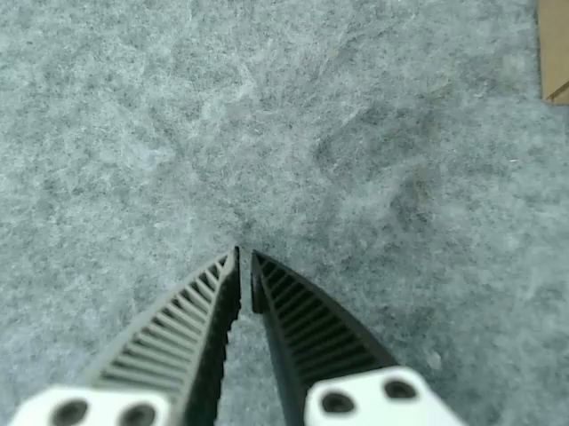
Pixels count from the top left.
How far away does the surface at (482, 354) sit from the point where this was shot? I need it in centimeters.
13.4cm.

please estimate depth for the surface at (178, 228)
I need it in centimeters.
14.5cm.

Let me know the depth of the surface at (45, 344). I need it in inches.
5.4in.

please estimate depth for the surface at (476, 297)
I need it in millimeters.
138mm.

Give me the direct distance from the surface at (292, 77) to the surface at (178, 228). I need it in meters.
0.072m.

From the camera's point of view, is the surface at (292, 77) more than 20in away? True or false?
False.

